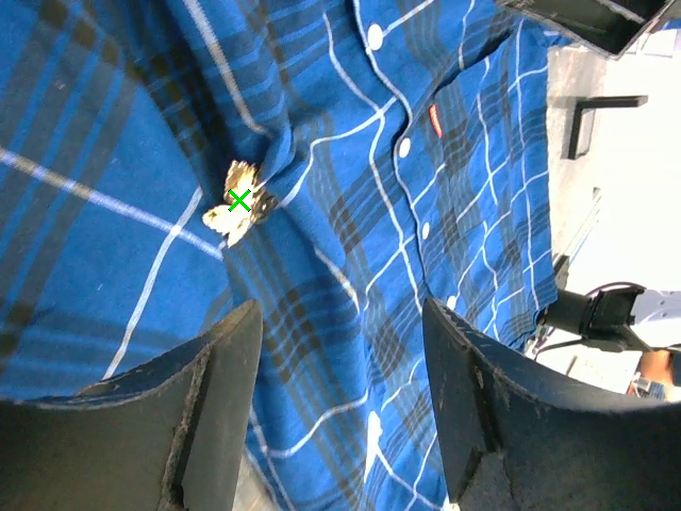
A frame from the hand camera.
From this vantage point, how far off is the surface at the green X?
Approx. 0.187 metres.

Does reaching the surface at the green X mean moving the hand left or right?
Left.

